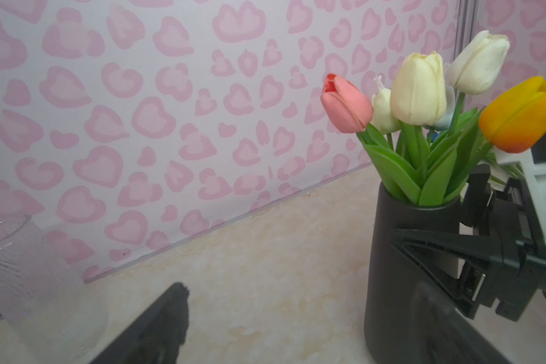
Input: The black vase: nearer than 100 millimeters to the end effector's fingertips? Return a boolean.
Output: false
Input: In this wrist-cam shot, is the orange tulip seen at x=521, y=115 on the left or the right side of the fingers?
Output: right
Input: How far ahead, along the approach direction, is the orange tulip seen at x=521, y=115 from the gripper fingers? In millimetres, please.
Output: 88 millimeters
Input: Up or down, going by the wrist camera, to point the end effector at the orange tulip seen at x=521, y=115?
Output: up
